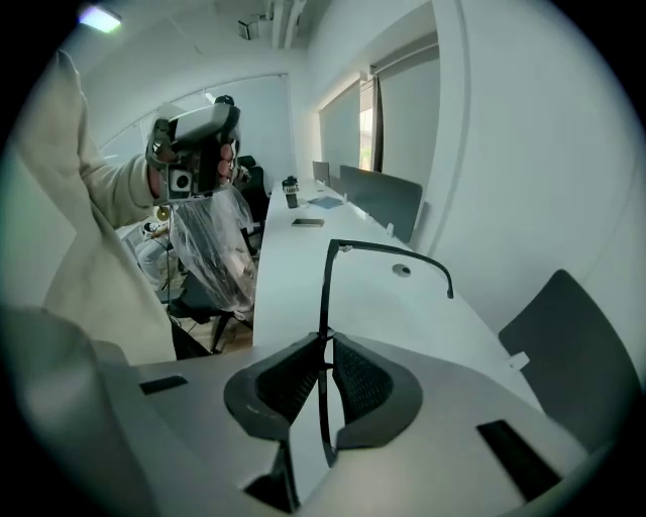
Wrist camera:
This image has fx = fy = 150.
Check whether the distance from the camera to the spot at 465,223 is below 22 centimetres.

No

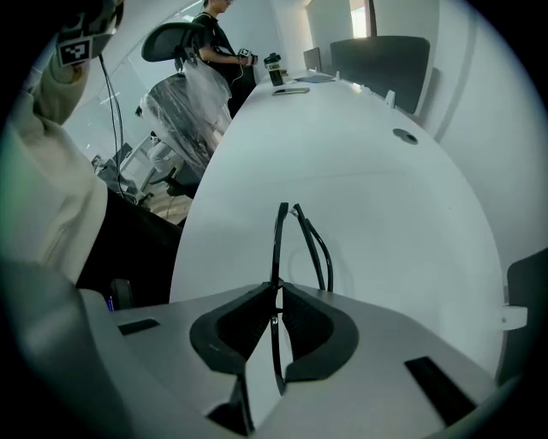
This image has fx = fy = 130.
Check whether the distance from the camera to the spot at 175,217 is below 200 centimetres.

Yes

